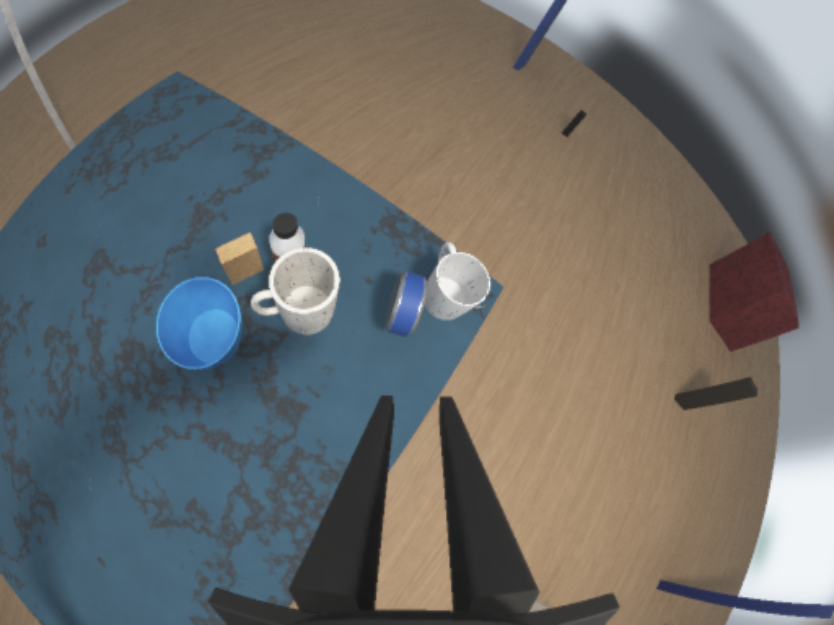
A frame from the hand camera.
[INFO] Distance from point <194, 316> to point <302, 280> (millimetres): 165
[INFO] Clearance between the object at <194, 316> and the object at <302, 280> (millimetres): 15
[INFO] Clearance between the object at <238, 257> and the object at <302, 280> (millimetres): 49
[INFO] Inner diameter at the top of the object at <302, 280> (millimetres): 71
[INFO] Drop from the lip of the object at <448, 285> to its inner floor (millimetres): 75
